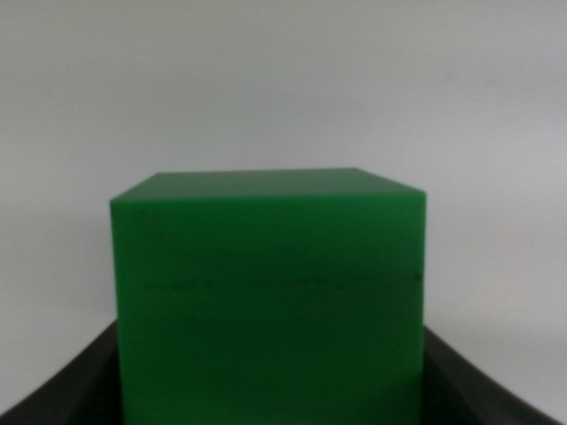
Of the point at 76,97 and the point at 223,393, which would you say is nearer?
the point at 223,393

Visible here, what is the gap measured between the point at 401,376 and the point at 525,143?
0.214 m

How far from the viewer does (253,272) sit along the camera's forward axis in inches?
3.57

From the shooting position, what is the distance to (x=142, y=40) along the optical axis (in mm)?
267

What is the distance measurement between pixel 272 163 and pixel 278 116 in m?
0.024

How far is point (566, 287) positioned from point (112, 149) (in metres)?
0.234

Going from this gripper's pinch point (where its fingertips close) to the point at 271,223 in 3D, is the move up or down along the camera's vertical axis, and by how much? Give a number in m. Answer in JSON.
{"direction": "up", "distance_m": 0.031}

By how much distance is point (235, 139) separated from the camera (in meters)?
0.267

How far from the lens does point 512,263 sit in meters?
0.273

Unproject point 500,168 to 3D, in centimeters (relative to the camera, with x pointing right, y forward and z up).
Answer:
(10.6, 27.4, 2.2)

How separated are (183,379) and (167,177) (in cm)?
13.3

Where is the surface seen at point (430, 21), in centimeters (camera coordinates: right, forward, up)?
(7.3, 27.6, 9.6)

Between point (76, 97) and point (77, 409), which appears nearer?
point (77, 409)

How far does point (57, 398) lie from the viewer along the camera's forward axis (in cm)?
8.0

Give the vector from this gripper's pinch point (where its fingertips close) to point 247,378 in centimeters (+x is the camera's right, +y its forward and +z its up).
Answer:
(-0.4, -2.5, 0.3)

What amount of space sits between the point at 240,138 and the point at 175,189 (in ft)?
0.513

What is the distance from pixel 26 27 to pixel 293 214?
0.780 feet

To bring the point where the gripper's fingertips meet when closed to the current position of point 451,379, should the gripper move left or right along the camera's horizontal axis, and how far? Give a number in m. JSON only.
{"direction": "right", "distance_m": 0.029}

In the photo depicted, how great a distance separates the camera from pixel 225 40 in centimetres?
26.9

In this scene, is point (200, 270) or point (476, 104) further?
point (476, 104)

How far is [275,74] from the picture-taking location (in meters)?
0.270

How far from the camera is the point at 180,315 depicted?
90 millimetres

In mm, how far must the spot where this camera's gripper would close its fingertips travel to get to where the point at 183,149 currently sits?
167

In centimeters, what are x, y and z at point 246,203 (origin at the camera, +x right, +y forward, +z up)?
(-0.6, 8.8, 0.1)

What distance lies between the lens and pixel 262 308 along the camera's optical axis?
9.2 cm
